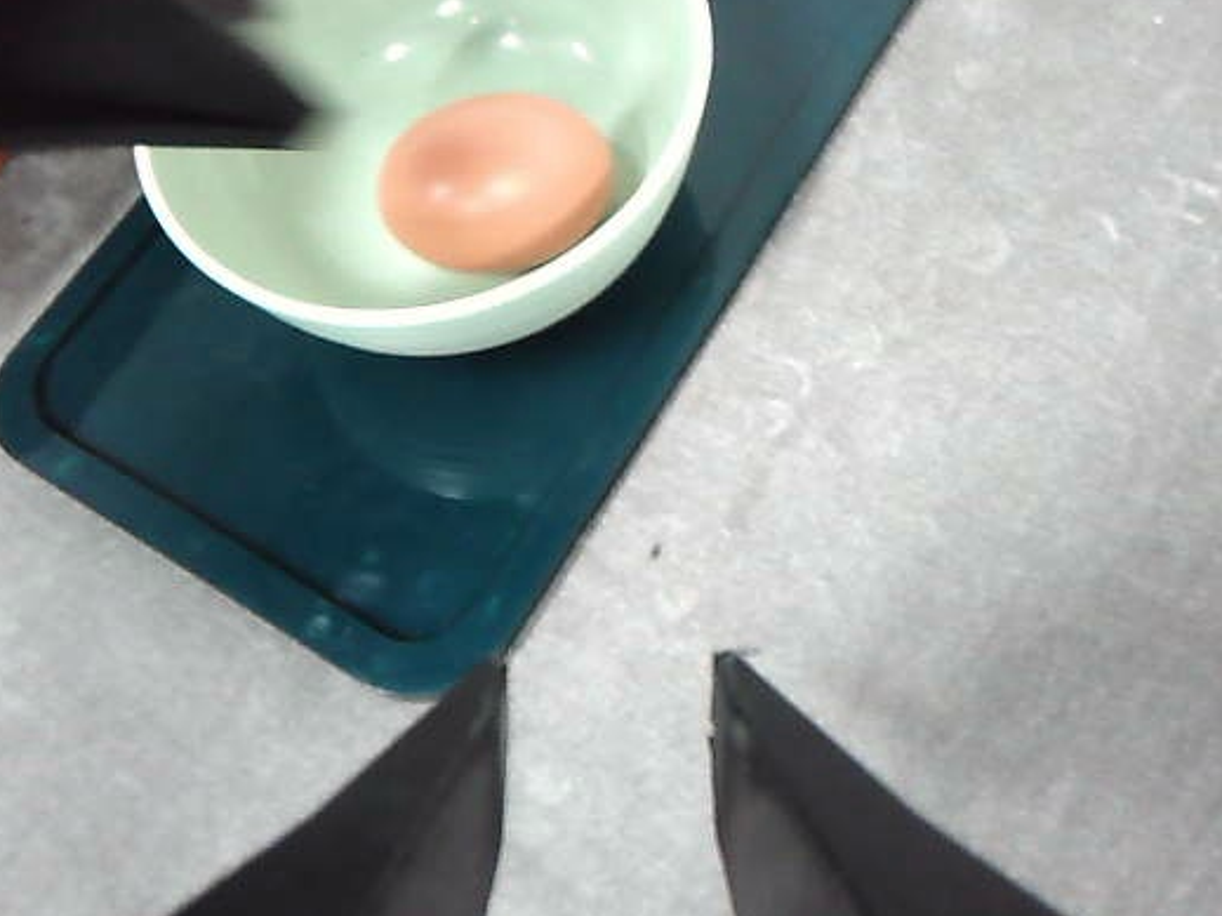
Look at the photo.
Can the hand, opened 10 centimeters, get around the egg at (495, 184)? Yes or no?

yes

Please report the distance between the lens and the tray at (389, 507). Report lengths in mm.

267 millimeters or so.

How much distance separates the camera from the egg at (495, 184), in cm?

24.4 centimeters.

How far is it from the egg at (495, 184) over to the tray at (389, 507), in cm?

About 8.4 centimeters.

